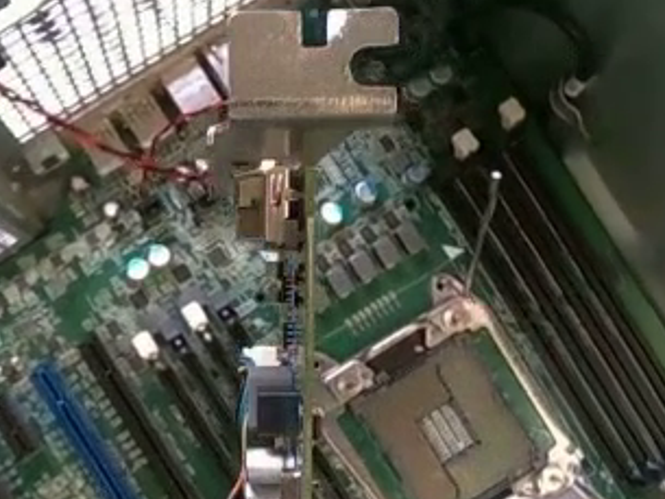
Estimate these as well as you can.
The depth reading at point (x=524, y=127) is 33.7 cm.
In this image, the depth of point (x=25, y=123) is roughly 26.6 cm.
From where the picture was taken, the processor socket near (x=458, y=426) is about 32.5 cm away.
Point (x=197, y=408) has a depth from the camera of 30.9 cm.
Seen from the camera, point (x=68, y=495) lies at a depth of 30.2 cm.
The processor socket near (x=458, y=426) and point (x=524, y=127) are 11.2 cm apart.
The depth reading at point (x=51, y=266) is 31.4 cm.
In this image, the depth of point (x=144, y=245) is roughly 31.9 cm.
